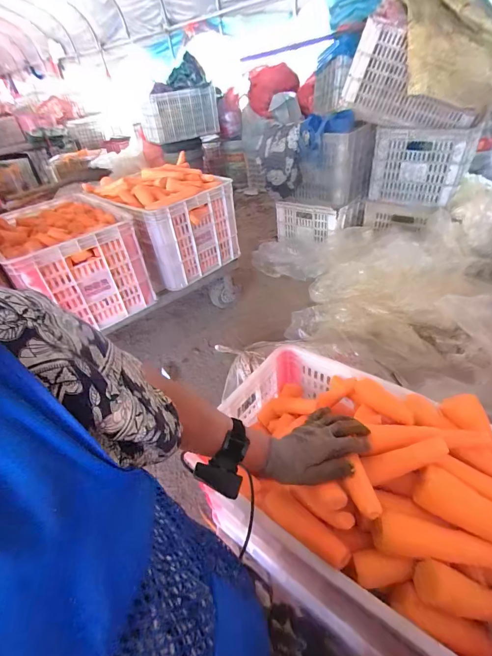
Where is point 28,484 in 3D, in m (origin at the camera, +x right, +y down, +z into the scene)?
(-0.107, 0.077, 0.161)

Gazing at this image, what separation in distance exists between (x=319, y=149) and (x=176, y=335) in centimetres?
94.5

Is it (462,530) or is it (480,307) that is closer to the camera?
(462,530)

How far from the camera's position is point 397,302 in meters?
1.189

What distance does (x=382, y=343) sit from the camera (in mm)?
1119

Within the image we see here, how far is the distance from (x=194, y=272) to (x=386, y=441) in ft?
2.757

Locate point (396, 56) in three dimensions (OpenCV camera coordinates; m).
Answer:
(0.503, -0.912, 1.094)

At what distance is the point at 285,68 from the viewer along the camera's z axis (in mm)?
2021

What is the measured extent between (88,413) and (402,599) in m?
0.468

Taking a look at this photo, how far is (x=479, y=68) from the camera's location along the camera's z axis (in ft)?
3.341

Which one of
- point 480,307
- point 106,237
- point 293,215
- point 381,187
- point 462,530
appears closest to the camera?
point 462,530

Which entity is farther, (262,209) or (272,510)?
(262,209)

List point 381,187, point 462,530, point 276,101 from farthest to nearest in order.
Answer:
1. point 276,101
2. point 381,187
3. point 462,530

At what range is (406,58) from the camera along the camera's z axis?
1.090 metres

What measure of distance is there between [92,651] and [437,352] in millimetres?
1128

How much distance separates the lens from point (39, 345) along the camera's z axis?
0.179m

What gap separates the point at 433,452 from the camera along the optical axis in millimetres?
461

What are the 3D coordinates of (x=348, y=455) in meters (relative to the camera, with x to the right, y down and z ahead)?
(0.146, 0.182, 0.463)

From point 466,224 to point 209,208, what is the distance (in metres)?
0.891

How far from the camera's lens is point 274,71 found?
80.70 inches

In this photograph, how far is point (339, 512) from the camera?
43.7cm

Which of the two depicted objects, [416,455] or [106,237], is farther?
[106,237]

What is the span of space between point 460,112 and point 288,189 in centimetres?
65.3
